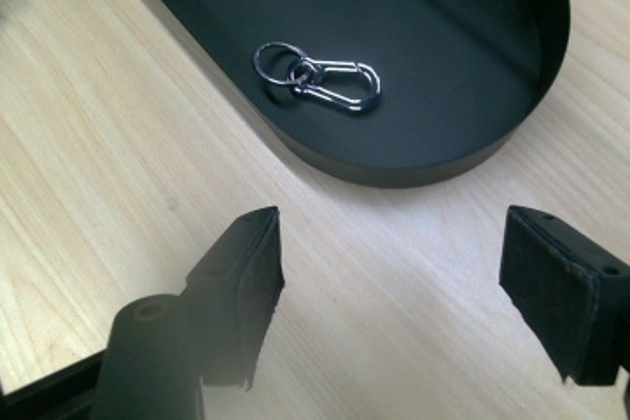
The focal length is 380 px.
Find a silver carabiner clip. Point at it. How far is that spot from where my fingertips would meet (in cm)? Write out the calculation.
Where the fingertips would meet: pixel (388, 231), depth: about 11.2 cm
Silver carabiner clip: pixel (308, 70), depth: about 19.8 cm
Forward = object depth - fingertip depth = 19.8 - 11.2 = 8.6 cm
Right of the fingertips: about -3.5 cm
Down from the fingertips: about -7.9 cm
Distance = sqrt(forward^2 + right^2 + down^2) = sqrt(8.6^2 + (-3.5)^2 + (-7.9)^2) = 12.2 cm
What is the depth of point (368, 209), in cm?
18.1
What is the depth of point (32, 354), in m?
0.174
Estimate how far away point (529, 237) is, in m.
0.088
